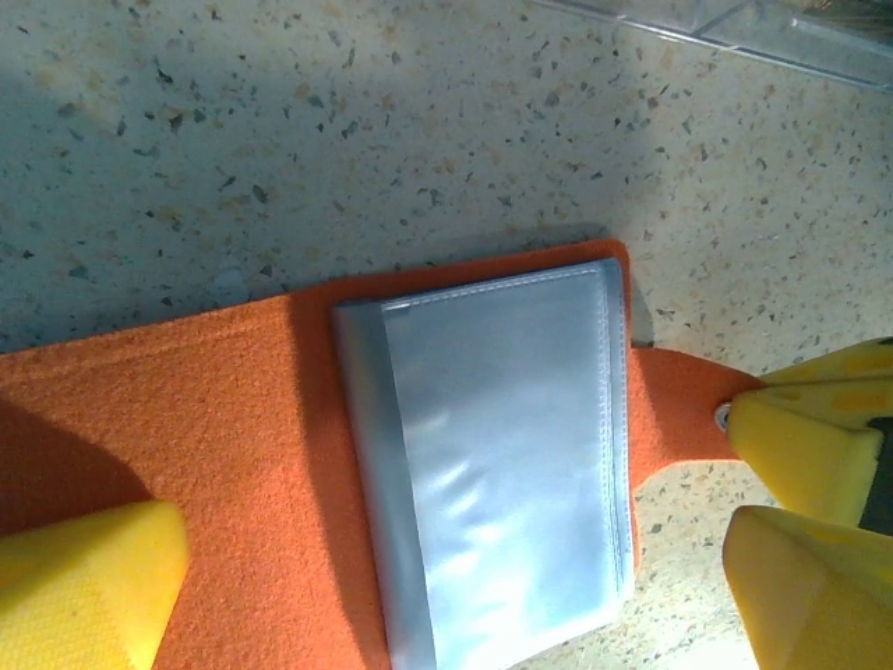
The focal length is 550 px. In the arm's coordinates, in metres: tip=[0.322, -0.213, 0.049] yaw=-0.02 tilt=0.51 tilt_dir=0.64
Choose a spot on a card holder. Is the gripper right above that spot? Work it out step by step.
Card holder: at (484, 387)
Where the gripper would land: (409, 479)
Gap right in the image ≈ 0.018 m
Gap up in the image ≈ 0.018 m
Image right, in the arm's axes = (cos(yaw), sin(yaw)) = (cos(-0.02), sin(-0.02)) = (1.000, -0.020)
Image up, in the arm's axes = (-sin(yaw), cos(yaw)) = (0.020, 1.000)
Move = gap right × image right + gap up × image up = 0.018 × (1.000, -0.020) + 0.018 × (0.020, 1.000) = (0.018, 0.018) m
Target = tip + move = (0.322, -0.213) + (0.018, 0.018) = (0.340, -0.195) m
Length of the move = √(0.018² + 0.018²) = 0.025 m
Lined up (within 0.02 m)? 0.025 ≥ 0.02, so no
